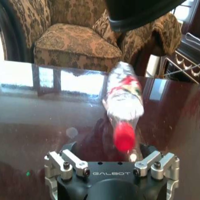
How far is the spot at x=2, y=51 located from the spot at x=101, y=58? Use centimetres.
56.9
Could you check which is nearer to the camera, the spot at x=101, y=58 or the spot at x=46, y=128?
spot at x=46, y=128
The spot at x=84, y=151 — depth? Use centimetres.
21.5
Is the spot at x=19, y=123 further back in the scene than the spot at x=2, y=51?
No.
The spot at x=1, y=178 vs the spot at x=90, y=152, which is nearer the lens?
spot at x=1, y=178
